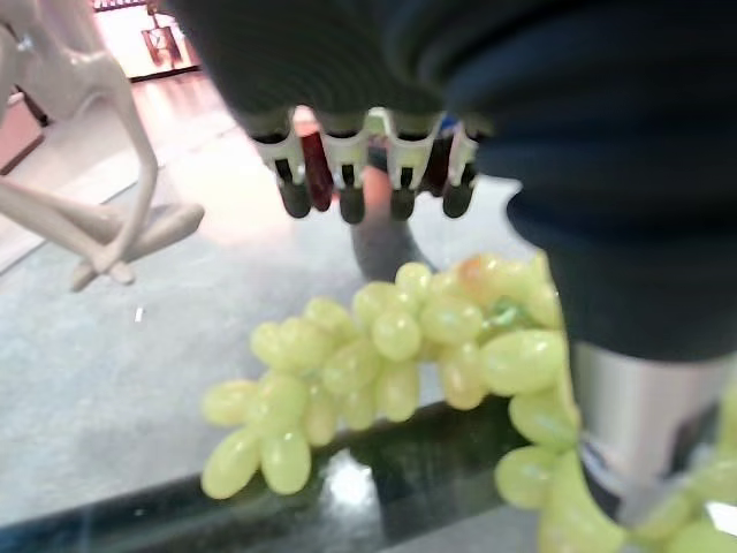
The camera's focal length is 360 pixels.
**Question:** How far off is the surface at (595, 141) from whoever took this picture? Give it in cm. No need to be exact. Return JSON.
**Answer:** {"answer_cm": 4}

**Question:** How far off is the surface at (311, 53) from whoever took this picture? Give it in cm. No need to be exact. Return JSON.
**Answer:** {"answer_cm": 7}

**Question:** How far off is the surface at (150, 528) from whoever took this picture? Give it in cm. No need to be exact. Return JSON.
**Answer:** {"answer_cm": 14}

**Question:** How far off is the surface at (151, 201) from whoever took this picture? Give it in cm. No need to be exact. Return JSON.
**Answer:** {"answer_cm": 29}

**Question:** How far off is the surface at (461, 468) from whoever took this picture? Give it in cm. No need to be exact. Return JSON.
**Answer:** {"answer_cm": 14}

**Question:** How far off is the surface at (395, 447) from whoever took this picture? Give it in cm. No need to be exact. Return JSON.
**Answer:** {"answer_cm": 15}

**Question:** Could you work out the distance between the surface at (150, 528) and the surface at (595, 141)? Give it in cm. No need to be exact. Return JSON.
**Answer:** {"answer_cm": 19}

